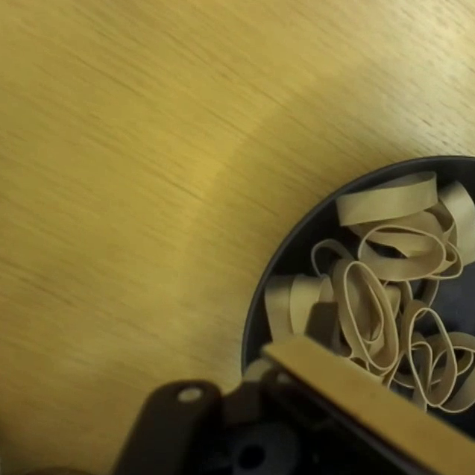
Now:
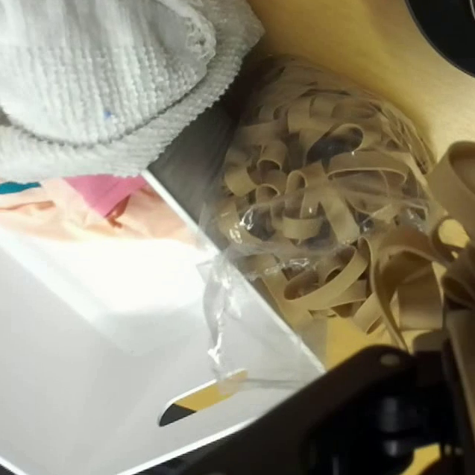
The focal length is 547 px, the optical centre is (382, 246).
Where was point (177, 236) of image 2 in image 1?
out of view
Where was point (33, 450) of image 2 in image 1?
out of view
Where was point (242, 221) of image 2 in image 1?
out of view
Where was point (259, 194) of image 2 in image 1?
out of view
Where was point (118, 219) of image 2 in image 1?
out of view
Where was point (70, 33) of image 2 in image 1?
out of view
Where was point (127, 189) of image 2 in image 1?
out of view
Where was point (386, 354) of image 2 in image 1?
on the gripper
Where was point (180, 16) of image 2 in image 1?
out of view
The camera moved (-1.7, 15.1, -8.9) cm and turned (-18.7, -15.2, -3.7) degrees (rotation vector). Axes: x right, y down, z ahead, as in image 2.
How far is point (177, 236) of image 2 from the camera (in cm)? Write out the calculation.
In image 1: out of view, so can't triangulate
Depth ≈ 44.7 cm
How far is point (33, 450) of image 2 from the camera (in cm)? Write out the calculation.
In image 1: out of view, so can't triangulate
Depth ≈ 46.4 cm
